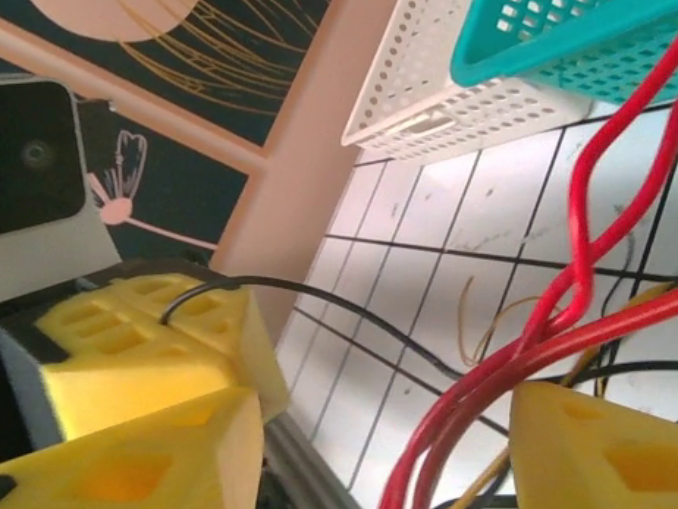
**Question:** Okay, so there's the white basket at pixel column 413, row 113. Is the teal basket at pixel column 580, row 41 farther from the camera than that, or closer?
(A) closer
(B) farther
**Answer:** A

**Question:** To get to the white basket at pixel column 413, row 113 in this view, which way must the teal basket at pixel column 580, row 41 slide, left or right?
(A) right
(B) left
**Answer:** B

